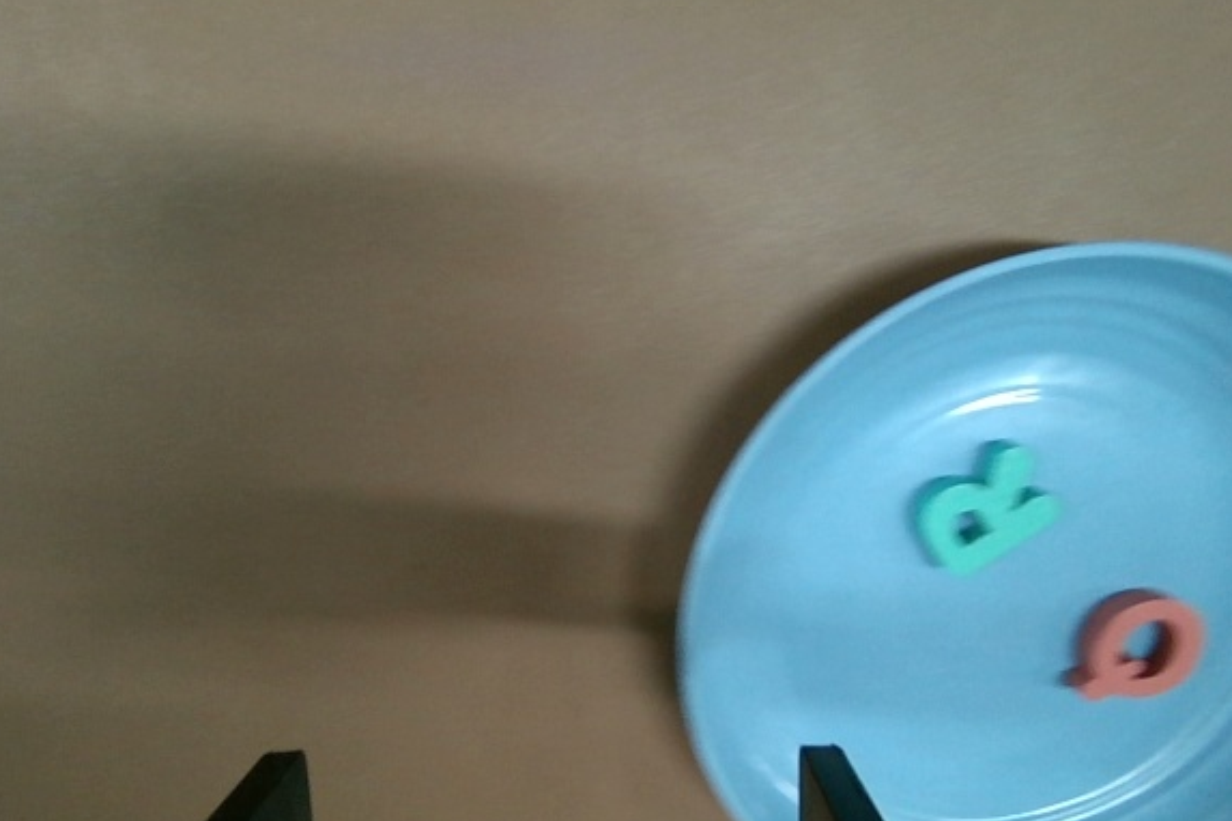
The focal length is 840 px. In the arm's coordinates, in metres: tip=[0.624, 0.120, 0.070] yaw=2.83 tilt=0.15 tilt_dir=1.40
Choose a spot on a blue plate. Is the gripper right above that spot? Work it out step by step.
Blue plate: pixel (822, 497)
Going straight down, the gripper lands at: (564, 601)
Gap right in the image ≈ 0.070 m
Gap up in the image ≈ 0.031 m
Image right, in the arm's axes = (cos(yaw), sin(yaw)) = (cos(2.83), sin(2.83)) = (-0.952, 0.307)
Image up, in the arm's axes = (-sin(yaw), cos(yaw)) = (-0.307, -0.952)
Move = gap right · image right + gap up · image up = 0.070 · (-0.952, 0.307) + 0.031 · (-0.307, -0.952) = (-0.076, -0.008) m
New position = tip + move = (0.624, 0.120) + (-0.076, -0.008) = (0.548, 0.112) m
Length of the move = √((-0.076)² + (-0.008)²) = 0.076 m
Lined up (within 0.02 m)? 0.076 ≥ 0.02, so no
